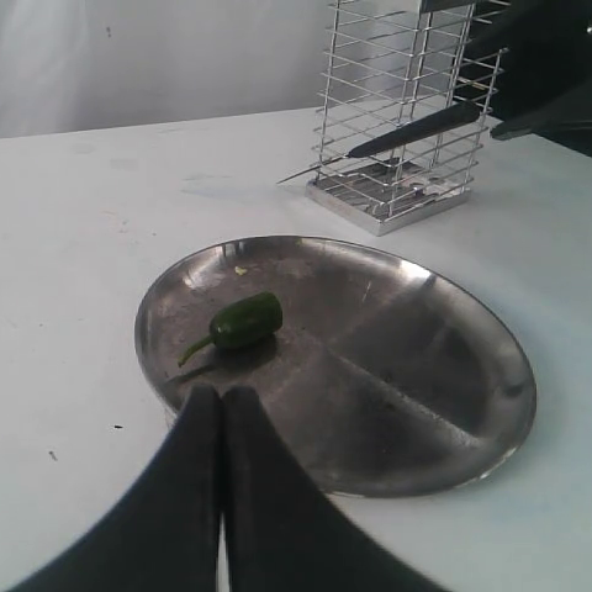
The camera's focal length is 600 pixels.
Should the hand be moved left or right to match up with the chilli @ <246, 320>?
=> Right, that's it.
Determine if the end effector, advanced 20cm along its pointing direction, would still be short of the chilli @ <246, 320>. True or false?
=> True.
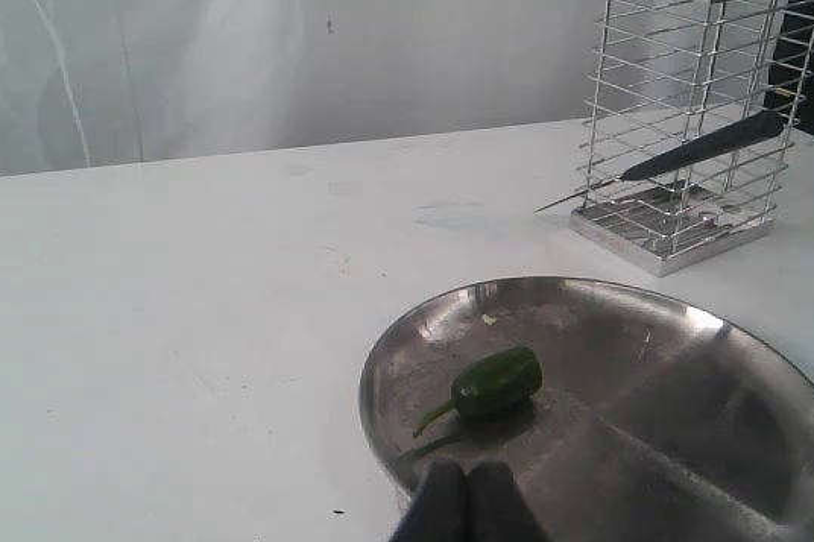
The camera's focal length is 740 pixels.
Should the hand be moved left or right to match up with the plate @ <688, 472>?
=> Right, that's it.
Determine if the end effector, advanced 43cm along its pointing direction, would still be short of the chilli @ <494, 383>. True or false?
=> False.
